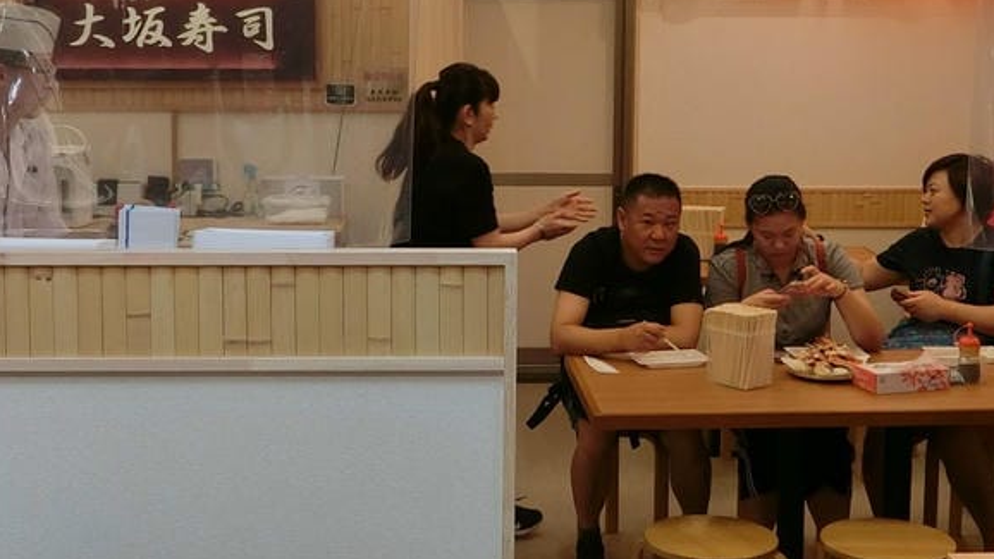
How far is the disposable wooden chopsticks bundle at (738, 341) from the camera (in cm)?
423.7
